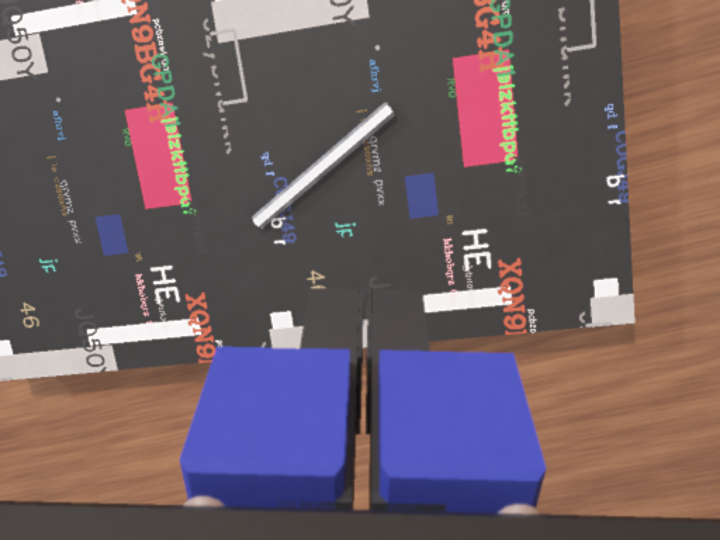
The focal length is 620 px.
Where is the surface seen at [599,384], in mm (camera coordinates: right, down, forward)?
(79, 38, 205)

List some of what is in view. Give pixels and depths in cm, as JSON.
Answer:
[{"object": "book", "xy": [252, 106], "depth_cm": 18.3}]

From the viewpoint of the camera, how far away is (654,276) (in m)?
0.20

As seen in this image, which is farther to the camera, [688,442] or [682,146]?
[688,442]

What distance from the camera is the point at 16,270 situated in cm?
20.5

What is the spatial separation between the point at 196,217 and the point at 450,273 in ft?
0.26

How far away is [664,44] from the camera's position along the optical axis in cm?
18.0

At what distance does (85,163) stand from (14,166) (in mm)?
24

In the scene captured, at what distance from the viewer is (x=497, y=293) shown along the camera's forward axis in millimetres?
187

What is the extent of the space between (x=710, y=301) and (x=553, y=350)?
0.05 meters

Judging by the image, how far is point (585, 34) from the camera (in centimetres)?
16.8

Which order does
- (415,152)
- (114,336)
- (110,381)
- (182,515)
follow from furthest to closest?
1. (110,381)
2. (114,336)
3. (415,152)
4. (182,515)

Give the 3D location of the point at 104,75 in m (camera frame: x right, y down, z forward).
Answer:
(-0.076, -0.058, 0.187)

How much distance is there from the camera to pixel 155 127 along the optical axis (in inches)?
7.41

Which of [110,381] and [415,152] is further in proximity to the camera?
[110,381]

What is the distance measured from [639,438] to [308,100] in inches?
6.01

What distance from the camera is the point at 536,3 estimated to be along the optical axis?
16.8 centimetres

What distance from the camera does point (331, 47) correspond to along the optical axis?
0.18 metres
